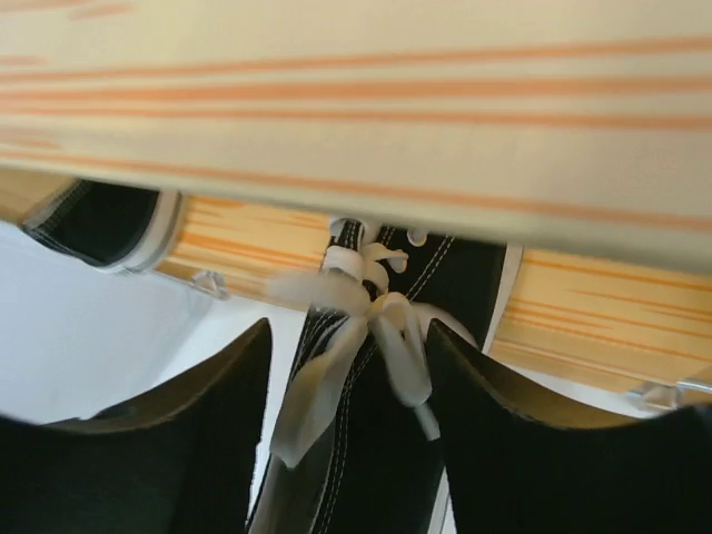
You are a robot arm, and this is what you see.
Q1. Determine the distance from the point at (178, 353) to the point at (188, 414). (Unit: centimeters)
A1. 42.6cm

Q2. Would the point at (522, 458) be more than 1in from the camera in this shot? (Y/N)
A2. Y

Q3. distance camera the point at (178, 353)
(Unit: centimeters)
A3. 46.3cm

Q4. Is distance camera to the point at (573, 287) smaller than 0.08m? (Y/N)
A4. N

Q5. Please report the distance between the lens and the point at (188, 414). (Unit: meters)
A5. 0.074m

